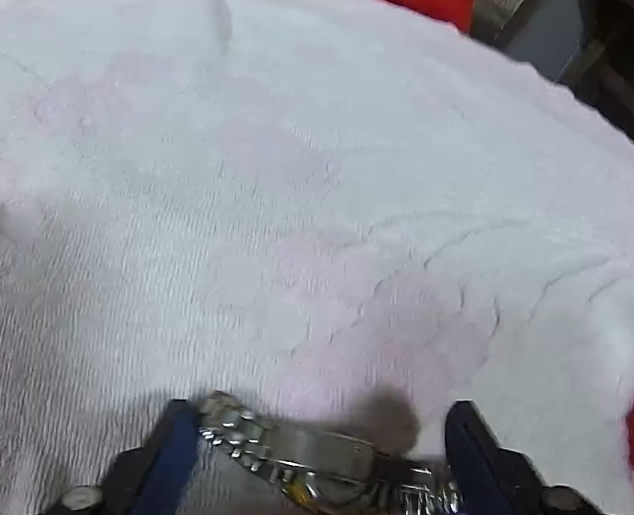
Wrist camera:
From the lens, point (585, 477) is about 5.3 inches away.
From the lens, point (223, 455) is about 4.3 inches away.
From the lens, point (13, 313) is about 4.3 inches away.
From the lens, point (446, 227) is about 7.5 inches away.
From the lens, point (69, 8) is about 9.2 inches away.
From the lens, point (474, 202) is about 8.4 inches away.
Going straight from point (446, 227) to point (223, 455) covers 5.2 inches.
